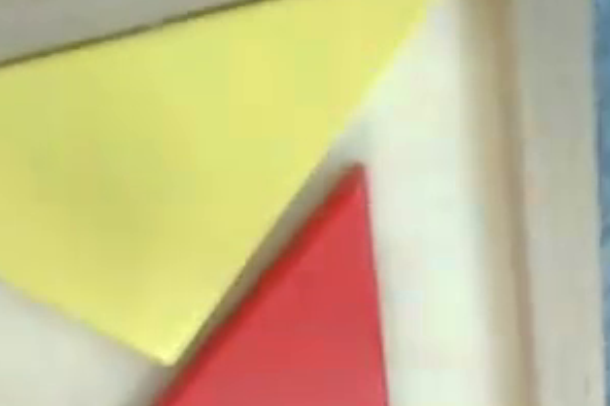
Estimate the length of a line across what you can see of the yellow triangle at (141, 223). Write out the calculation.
Actual size ≈ 4.8 cm
Edge pixels: (96, 41), (175, 359)
Size in pixels = √((175 - 96)² + (359 - 41)²) = 328 px
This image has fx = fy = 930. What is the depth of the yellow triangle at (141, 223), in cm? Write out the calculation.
Depth = focal length × actual size / size in pixels = 930 × 4.8 / 328 = 13.6 cm
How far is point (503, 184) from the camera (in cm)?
12.8
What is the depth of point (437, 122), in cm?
12.8
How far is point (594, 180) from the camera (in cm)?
12.2
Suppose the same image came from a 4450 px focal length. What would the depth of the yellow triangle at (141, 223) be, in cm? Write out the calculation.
Depth = focal length × actual size / size in pixels = 4450 × 4.8 / 328 = 65.1 cm
